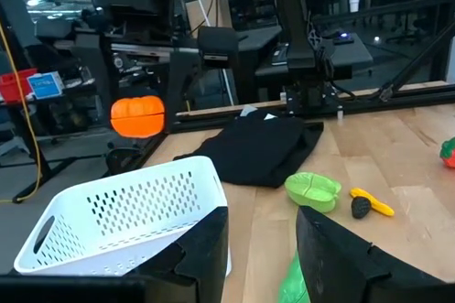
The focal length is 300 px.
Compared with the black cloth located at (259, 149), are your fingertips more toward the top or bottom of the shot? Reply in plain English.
The fingertips are closer to the bottom edge than the black cloth located at (259, 149).
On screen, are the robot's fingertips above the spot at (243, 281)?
Yes.
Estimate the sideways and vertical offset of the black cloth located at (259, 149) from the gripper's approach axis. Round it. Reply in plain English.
The gripper should go 0.03 m right and 0.10 m down.
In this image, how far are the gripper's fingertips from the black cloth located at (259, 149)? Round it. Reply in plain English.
Roughly 0.43 m.
